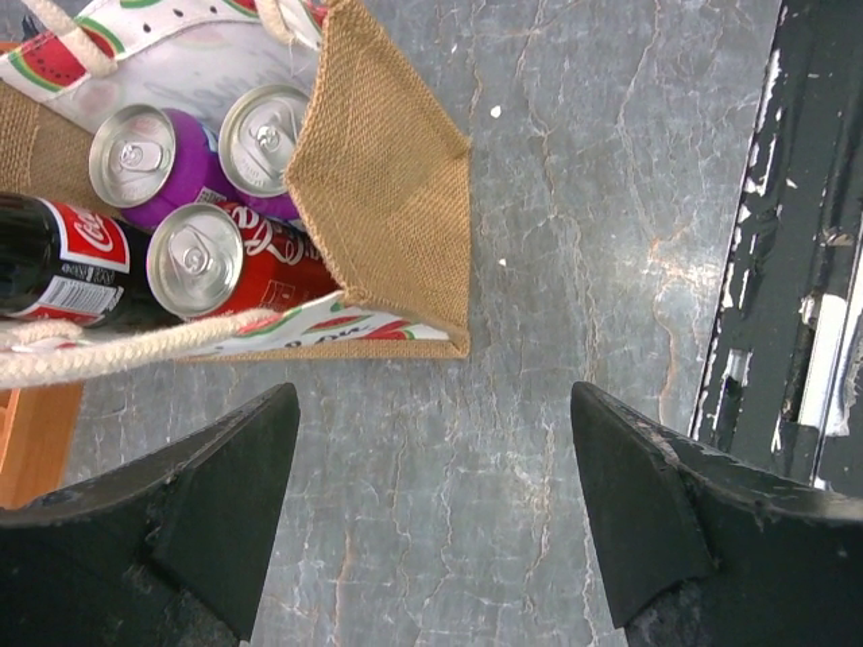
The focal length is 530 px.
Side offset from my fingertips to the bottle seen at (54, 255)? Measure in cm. Left by 16.3 cm.
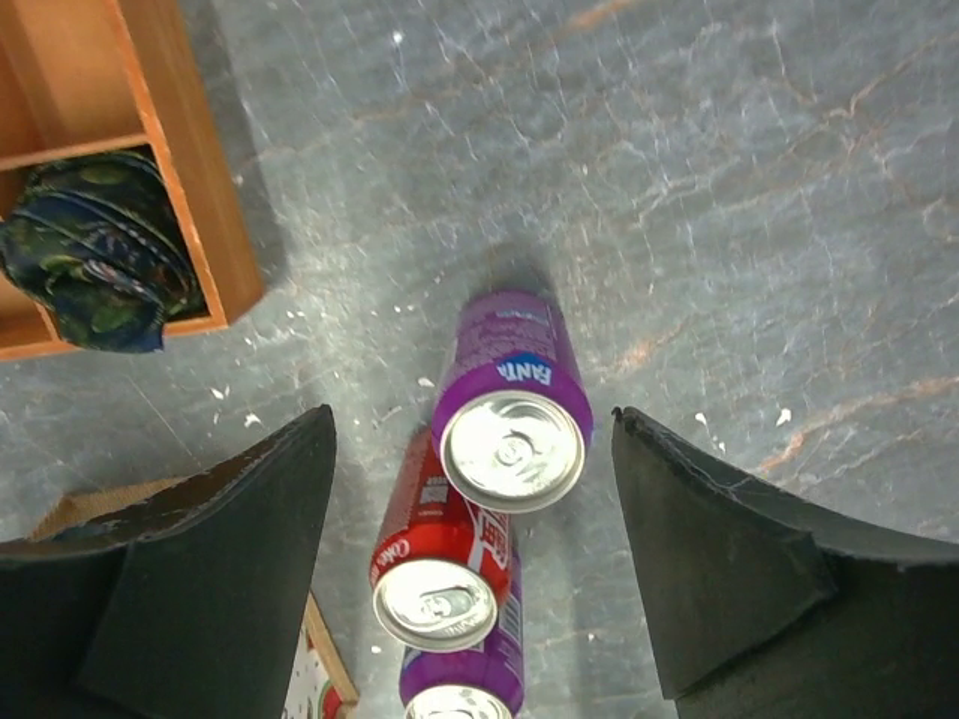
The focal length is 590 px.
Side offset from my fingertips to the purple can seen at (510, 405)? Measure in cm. Right by 1.3 cm.
